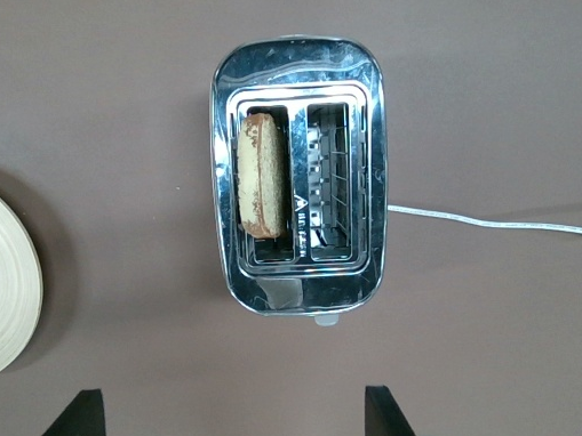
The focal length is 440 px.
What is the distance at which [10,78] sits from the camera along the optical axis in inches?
21.28

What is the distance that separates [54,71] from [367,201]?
1.398ft

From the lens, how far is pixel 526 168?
1.915 ft

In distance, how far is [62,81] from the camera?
0.544 meters

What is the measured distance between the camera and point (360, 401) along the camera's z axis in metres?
0.628

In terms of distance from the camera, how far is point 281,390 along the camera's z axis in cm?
62.1

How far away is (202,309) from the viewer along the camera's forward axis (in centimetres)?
59.8

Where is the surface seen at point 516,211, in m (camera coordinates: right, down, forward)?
(0.292, -0.008, 0.592)

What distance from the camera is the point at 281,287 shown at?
0.407 meters

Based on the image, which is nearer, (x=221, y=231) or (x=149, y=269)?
(x=221, y=231)

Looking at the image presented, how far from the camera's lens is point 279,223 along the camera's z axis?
1.280 feet

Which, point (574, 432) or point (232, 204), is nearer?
point (232, 204)

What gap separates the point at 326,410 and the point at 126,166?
43.9 centimetres

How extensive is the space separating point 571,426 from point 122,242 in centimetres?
68.6

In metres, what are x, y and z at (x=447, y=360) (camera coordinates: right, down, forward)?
(0.218, 0.199, 0.622)

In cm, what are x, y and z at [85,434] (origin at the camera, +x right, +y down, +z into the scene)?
(-6.2, 6.6, 12.7)

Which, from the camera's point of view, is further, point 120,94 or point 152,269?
point 152,269

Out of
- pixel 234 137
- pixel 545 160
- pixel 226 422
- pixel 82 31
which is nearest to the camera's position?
pixel 234 137

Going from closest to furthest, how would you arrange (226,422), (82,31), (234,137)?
(234,137), (82,31), (226,422)

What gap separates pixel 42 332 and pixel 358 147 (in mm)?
509

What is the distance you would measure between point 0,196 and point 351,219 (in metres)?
0.470

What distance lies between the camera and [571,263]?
60.6 cm

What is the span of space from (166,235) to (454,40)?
1.432 feet
